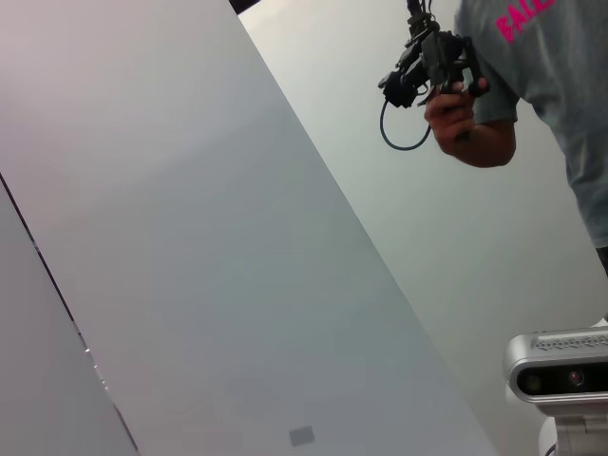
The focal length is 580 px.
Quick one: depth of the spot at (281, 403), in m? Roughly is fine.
0.77 m
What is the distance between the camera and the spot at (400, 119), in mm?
1995 mm
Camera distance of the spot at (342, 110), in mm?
1924 mm
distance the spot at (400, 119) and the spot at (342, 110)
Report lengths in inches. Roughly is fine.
9 in
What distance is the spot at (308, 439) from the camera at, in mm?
765 mm
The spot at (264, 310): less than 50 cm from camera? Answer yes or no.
no
